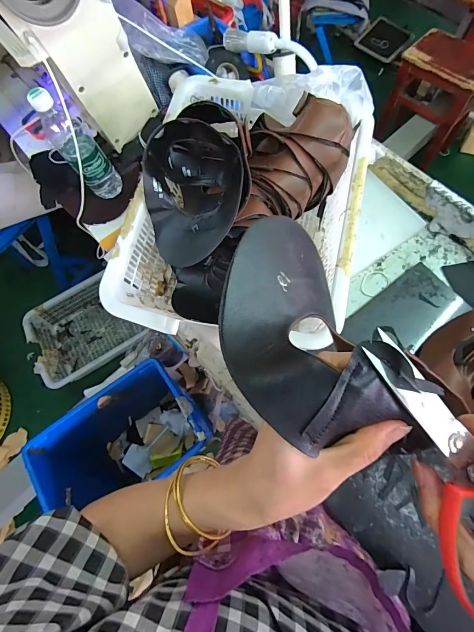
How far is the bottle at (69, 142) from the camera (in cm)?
60.7
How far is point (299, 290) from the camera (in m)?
0.181
